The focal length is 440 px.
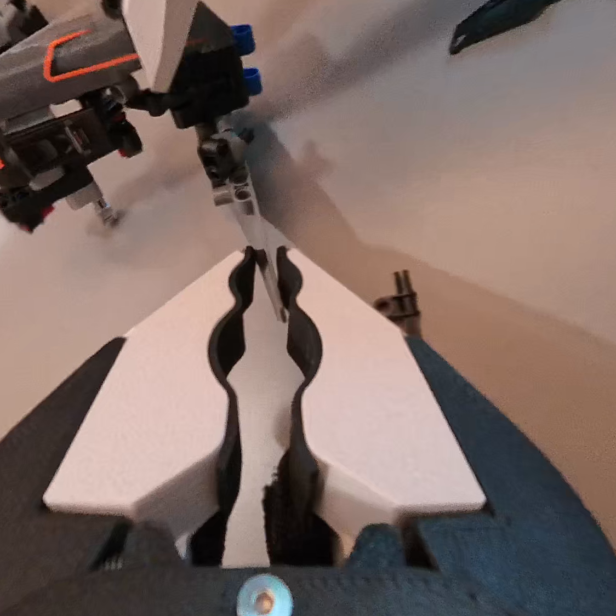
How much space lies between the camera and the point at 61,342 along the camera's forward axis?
0.654ft

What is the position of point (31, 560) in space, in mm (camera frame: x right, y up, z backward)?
(-36, -32, -54)

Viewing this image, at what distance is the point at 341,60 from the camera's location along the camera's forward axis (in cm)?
18.1

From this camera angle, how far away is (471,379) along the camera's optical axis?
0.151m

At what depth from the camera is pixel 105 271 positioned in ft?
0.652

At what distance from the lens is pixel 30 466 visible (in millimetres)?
65

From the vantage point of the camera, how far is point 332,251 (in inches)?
6.70

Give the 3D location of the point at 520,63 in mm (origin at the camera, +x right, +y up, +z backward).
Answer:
(73, 87, -161)

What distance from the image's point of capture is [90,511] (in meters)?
0.061

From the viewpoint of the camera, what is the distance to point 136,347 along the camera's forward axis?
0.089 metres

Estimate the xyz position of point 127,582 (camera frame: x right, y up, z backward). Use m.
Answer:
(-0.021, -0.032, -0.050)

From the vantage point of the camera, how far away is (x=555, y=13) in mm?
160
